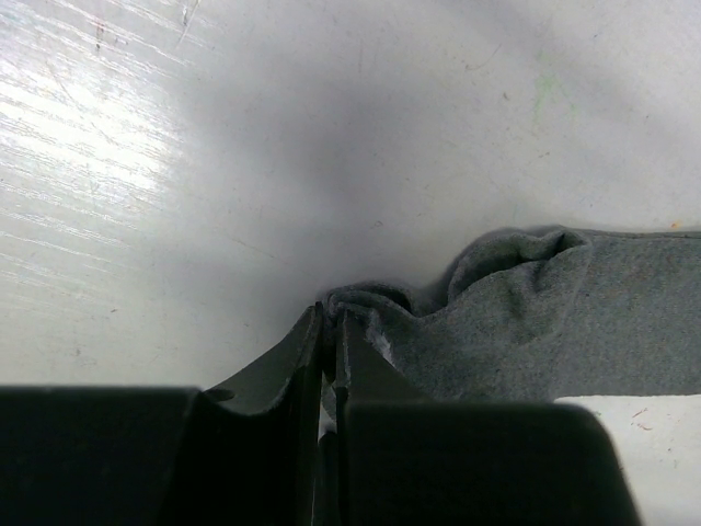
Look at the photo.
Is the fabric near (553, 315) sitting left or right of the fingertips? right
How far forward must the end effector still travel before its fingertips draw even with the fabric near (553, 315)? 1.4 cm
